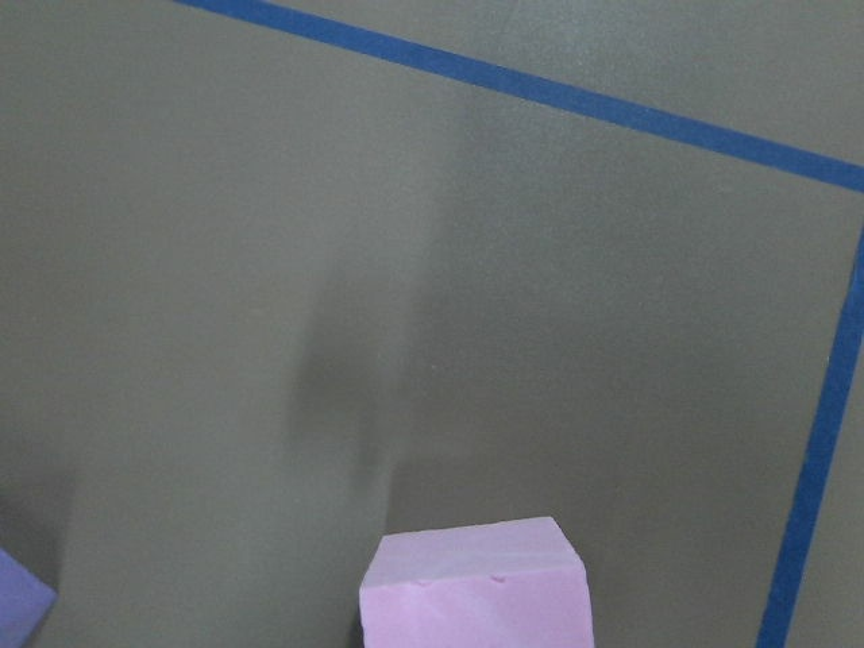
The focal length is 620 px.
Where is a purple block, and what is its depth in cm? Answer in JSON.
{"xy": [488, 586], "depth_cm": 17.0}
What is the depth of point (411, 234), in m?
0.241
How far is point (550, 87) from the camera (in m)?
0.245
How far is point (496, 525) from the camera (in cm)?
22.5
